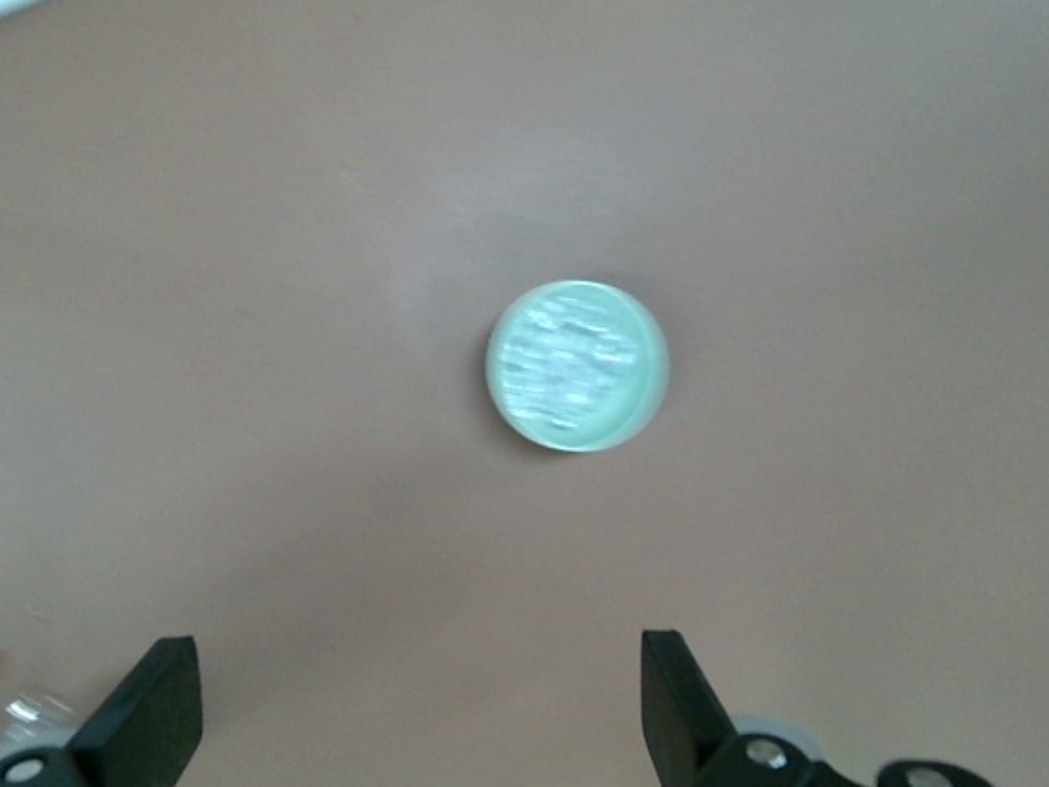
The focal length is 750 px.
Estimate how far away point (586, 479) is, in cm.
64.9
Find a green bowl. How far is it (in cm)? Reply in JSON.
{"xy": [576, 365], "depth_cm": 61.3}
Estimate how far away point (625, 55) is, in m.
0.633
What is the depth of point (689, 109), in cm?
64.0
